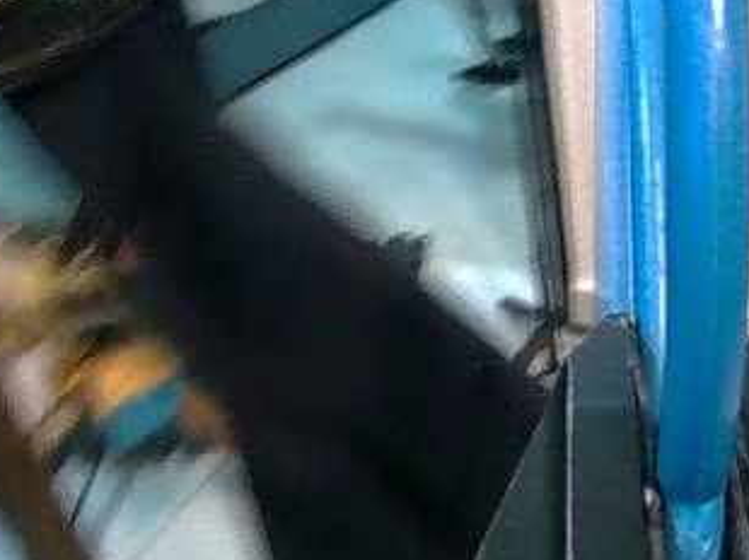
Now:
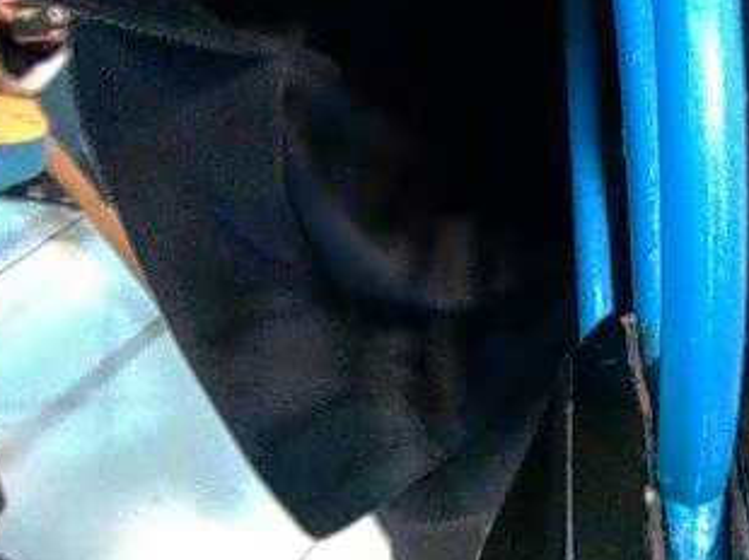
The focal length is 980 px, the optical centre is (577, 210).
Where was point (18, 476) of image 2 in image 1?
out of view
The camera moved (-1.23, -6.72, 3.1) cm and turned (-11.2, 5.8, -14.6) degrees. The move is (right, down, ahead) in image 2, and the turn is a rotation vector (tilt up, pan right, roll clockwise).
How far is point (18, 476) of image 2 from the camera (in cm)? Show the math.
Same point in image 1: out of view, so can't triangulate
Depth ~ 100.2 cm
